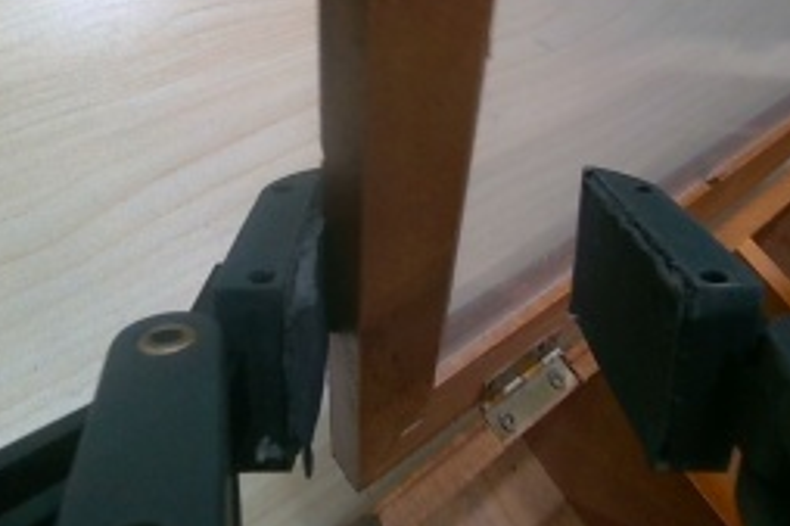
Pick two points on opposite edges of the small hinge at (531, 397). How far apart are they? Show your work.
True span ≈ 1.2 cm
Edges: (511, 371), (543, 413)
Span in the image = √((543 − 511)² + (413 − 371)²) = 53 px
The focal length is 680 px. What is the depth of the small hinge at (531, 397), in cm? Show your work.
Depth = focal length × true span ÷ span in the image = 680 × 1.2 ÷ 53 = 15.4 cm
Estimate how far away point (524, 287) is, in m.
0.14
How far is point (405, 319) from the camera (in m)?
0.09
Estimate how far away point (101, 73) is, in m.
0.22
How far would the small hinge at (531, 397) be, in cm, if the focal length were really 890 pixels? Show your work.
Depth = focal length × true span ÷ span in the image = 890 × 1.2 ÷ 53 = 20.2 cm
